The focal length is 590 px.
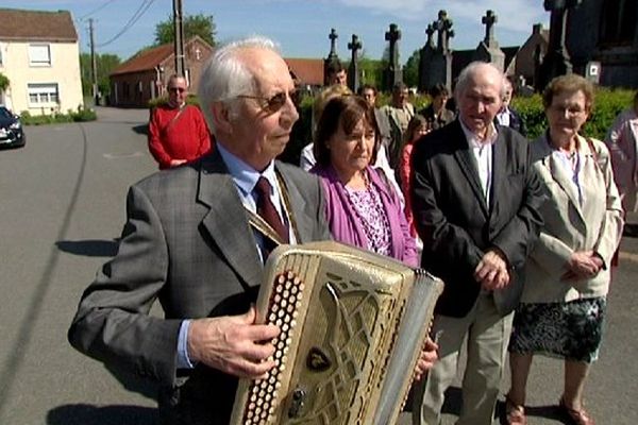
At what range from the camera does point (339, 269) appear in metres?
1.30

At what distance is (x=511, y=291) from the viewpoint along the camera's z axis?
2.96 metres

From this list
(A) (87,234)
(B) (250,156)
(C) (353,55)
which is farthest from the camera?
(C) (353,55)

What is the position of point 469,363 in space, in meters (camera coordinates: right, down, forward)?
(0.80, 0.81, 3.12)

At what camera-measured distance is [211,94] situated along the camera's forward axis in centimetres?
159

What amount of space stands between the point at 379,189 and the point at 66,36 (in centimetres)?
5490

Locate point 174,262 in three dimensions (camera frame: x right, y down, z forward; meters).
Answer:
(-0.37, 0.13, 1.50)

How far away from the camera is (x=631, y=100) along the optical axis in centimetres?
1012

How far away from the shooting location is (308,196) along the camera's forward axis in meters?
1.87

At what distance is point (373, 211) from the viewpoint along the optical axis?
2.85 meters

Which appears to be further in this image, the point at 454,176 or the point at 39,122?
the point at 39,122

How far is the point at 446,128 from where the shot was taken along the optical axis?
116 inches

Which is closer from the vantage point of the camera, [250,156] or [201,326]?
[201,326]

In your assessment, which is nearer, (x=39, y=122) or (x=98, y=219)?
(x=98, y=219)

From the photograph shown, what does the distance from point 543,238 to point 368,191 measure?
1010 millimetres

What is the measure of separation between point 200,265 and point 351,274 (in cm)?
44

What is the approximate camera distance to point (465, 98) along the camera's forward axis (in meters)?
2.87

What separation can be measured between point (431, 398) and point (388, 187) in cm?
114

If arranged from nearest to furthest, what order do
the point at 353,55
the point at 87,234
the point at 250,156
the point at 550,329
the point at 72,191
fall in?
the point at 250,156 → the point at 550,329 → the point at 87,234 → the point at 72,191 → the point at 353,55

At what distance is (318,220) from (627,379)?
3.10 metres

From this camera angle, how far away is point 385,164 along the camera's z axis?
371 centimetres

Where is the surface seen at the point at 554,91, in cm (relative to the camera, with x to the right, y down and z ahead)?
(127, -65, 315)

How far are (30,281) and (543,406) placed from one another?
16.3ft
